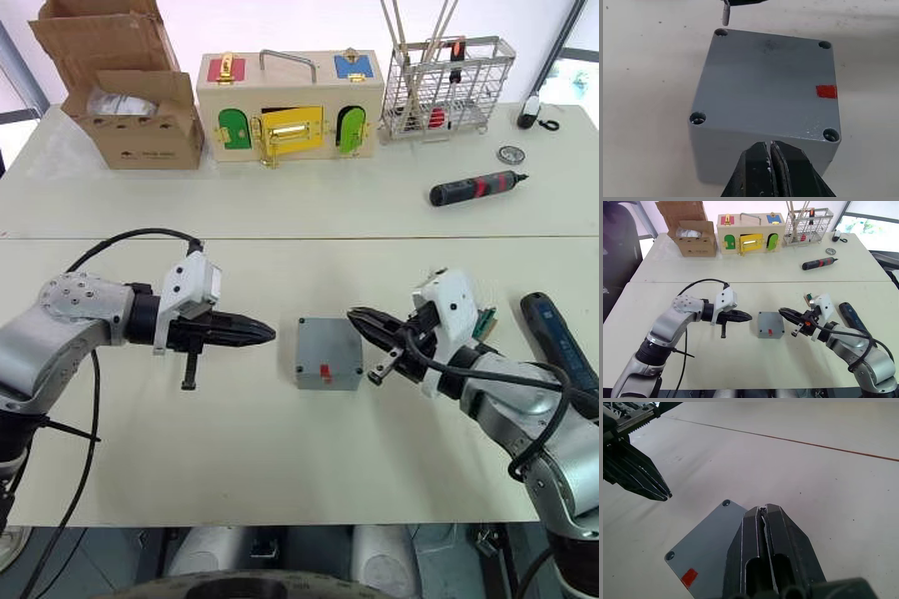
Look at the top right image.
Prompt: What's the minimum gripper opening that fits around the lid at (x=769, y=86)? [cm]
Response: 6.9 cm

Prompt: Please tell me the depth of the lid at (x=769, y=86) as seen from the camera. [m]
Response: 0.153 m

